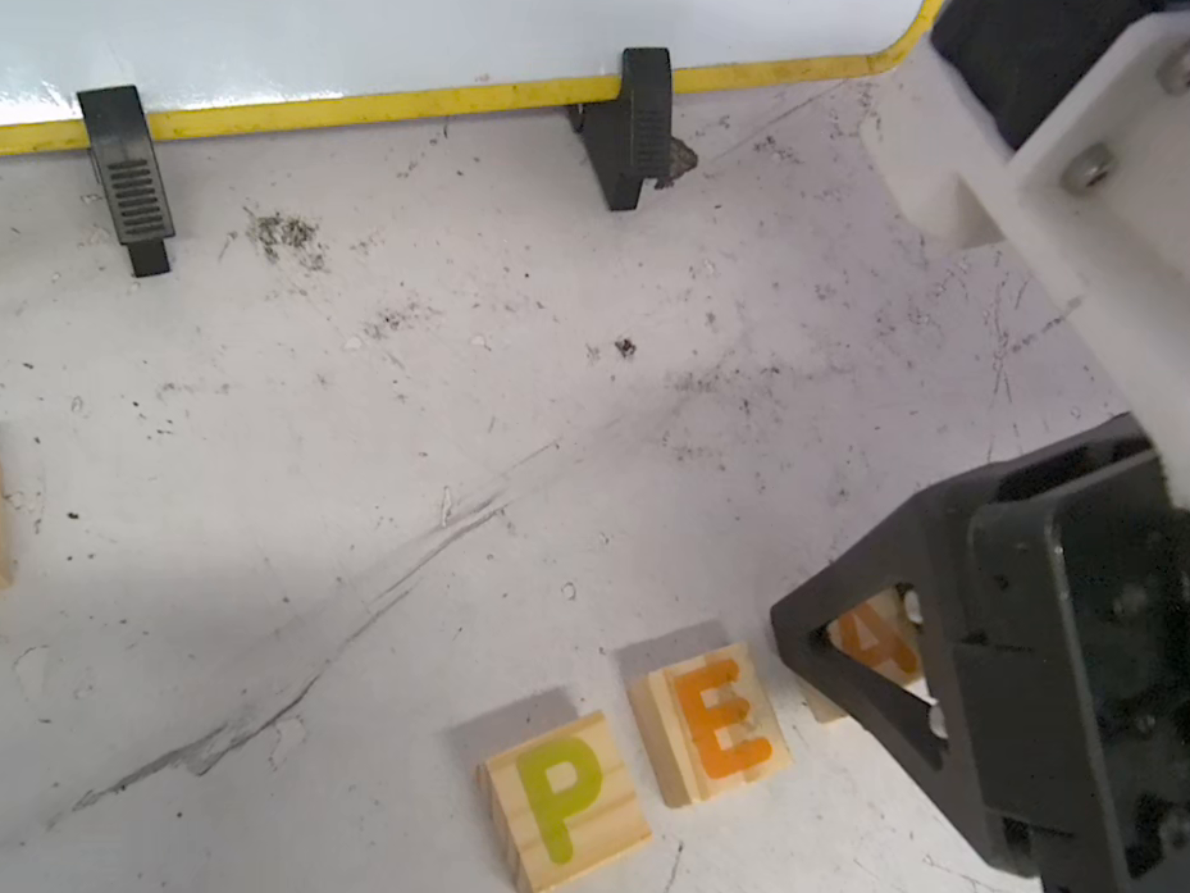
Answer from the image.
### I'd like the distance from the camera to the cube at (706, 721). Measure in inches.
Approx. 8.1 inches

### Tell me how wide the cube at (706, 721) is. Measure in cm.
Approx. 3.2 centimeters

